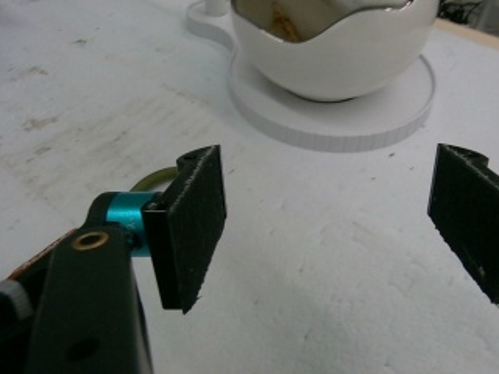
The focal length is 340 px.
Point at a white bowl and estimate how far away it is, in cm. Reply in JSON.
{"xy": [364, 42], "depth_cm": 18.3}
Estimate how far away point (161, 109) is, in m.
0.254
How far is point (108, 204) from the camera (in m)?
0.083
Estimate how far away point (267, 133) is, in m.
0.241
